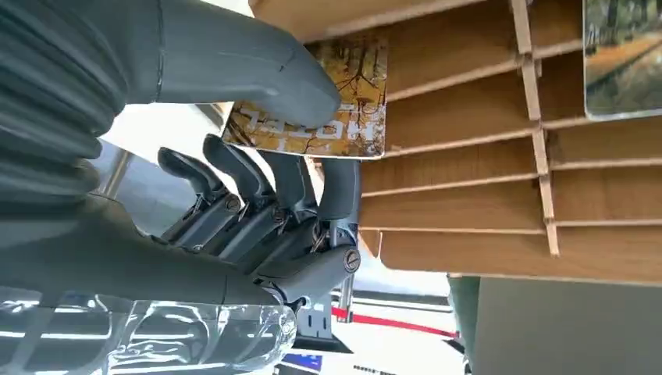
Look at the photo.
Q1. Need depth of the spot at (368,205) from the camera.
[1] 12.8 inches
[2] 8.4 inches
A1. [2]

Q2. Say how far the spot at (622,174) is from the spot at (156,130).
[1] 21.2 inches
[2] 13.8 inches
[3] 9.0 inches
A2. [2]

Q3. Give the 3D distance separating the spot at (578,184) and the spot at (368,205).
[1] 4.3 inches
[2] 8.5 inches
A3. [1]

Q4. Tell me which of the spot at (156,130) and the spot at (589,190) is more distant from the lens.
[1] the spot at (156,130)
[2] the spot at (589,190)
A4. [1]

